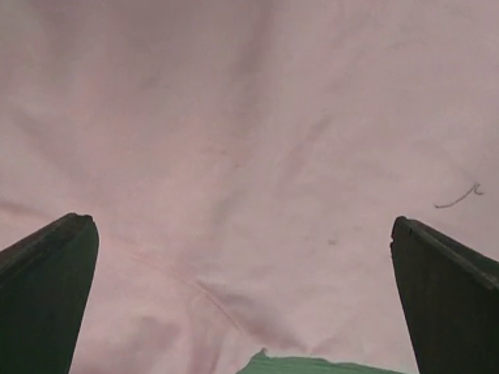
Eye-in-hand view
forward distance from fingertips along the tool axis to the pink shirt located at 267,80 (metres) = 0.10
